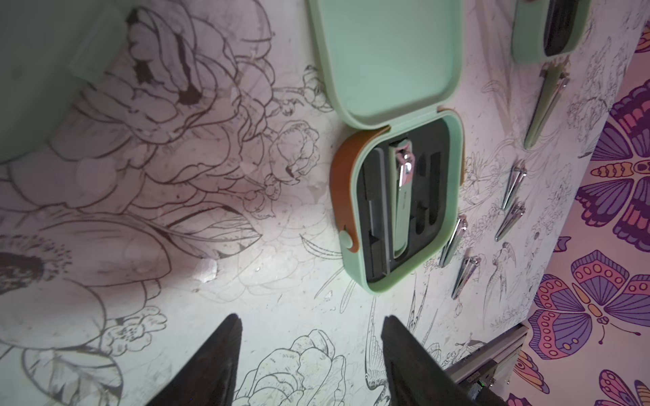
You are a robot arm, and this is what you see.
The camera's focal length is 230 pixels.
If the camera-carrying gripper advances 10 cm, do the fingertips stop short of the point even with the mint-handled clipper at column 403, row 168? (yes/no) Answer: No.
Does the distance from the fingertips to the mint-green case at column 389, row 47, in a straight line, come to at most 9 cm? (yes/no) Answer: No.
Hey, in this wrist-cam shot, is the mint-handled clipper at column 403, row 168 down or up from the mint-green case at column 389, row 47? Answer: down
Horizontally in the image, which side of the mint-handled clipper at column 403, row 168 is the gripper on? Answer: left
